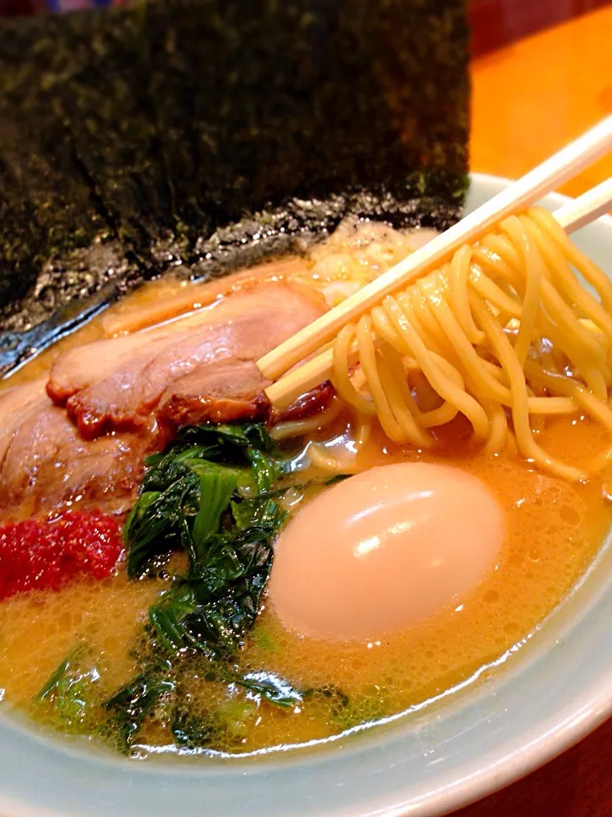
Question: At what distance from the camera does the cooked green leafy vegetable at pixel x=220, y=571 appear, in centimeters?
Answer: 21.8

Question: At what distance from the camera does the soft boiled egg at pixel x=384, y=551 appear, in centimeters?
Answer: 20.8

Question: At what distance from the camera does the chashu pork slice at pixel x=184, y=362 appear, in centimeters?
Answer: 26.2

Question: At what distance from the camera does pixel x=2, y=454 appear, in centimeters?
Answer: 24.8

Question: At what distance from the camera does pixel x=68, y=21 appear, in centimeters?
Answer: 28.5

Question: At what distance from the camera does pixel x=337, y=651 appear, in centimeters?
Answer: 20.4

